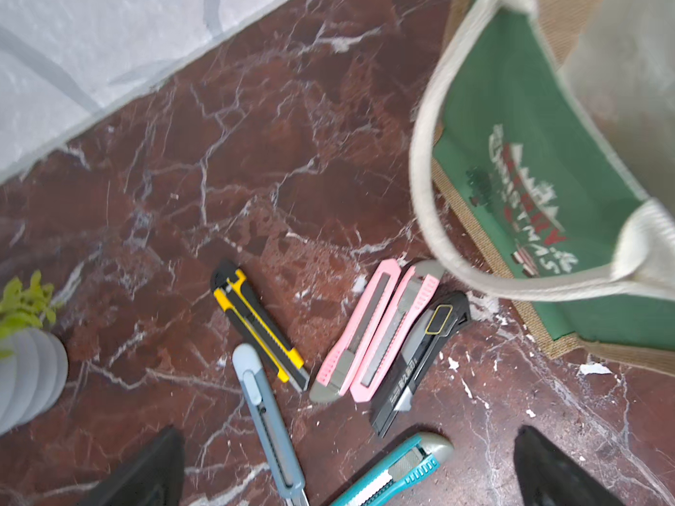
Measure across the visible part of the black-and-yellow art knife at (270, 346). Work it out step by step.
Physical size ≈ 15.8 cm
Edge pixels: (217, 268), (302, 392)
Apparent size = sqrt((302 - 217)^2 + (392 - 268)^2) = 150 px
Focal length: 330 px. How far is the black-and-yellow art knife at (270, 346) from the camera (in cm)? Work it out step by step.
Distance = focal length * physical size / apparent size = 330 * 15.8 / 150 = 34.8 cm
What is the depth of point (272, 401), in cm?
33.7
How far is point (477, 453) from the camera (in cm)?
31.5
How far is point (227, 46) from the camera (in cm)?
44.3
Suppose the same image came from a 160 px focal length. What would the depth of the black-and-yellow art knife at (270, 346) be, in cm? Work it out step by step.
Distance = focal length * physical size / apparent size = 160 * 15.8 / 150 = 16.9 cm
